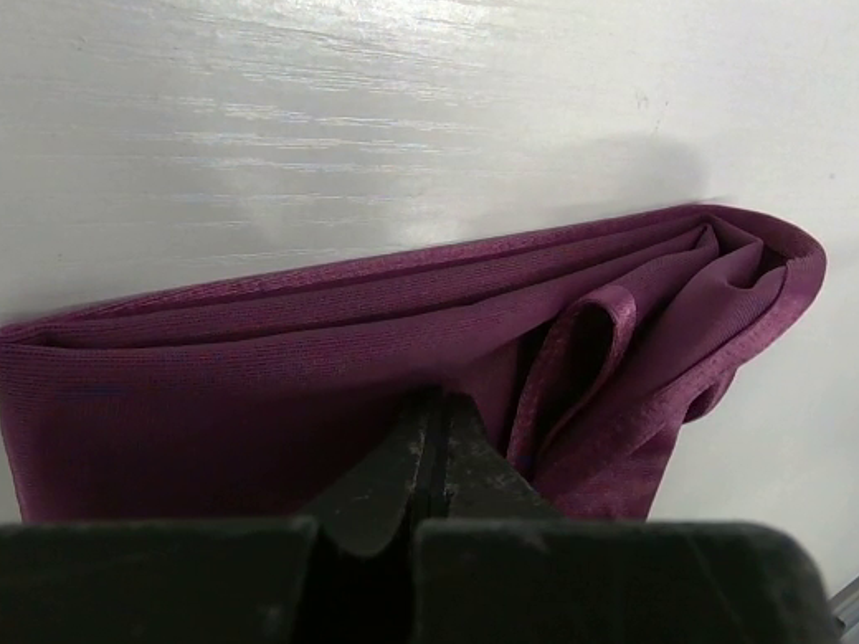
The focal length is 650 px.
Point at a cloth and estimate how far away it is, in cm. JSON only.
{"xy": [217, 398], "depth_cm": 11.2}
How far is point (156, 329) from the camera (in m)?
0.10
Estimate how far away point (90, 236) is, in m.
0.10
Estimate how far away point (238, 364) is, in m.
0.11
